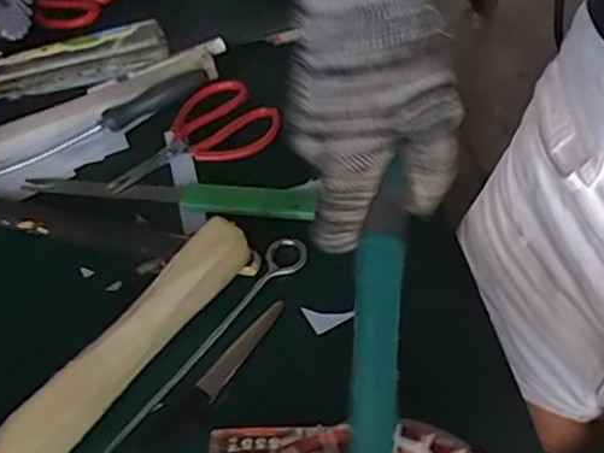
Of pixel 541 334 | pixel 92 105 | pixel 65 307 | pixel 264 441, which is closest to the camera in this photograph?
pixel 264 441

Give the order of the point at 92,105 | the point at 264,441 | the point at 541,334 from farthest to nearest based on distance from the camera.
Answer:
the point at 92,105, the point at 541,334, the point at 264,441

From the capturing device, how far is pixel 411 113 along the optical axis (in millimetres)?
281

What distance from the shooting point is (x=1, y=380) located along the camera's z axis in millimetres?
504

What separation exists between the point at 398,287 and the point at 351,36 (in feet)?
0.353

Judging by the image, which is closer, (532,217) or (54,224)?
(532,217)

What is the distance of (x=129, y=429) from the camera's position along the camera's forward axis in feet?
1.503

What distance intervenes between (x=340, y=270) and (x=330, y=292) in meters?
0.019

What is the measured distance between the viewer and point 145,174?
23.46 inches

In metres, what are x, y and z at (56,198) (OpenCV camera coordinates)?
(-0.208, -0.024, 0.594)

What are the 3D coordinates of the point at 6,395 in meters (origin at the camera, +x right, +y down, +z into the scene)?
(-0.209, 0.121, 0.499)

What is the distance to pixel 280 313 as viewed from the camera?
502 millimetres

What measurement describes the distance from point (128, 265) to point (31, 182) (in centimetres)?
13.9

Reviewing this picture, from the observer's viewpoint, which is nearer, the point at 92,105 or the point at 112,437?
the point at 112,437

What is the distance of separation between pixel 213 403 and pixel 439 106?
27.8 cm

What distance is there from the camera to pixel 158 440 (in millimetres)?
454

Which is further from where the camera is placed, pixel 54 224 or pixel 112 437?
pixel 54 224

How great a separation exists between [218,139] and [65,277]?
6.87 inches

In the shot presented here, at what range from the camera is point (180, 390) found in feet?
1.549

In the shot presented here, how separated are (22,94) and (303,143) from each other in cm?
47.6

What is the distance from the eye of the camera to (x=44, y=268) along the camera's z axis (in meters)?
0.544

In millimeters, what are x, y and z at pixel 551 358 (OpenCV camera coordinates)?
(185, 98, 481)

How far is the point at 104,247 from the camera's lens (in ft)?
1.822
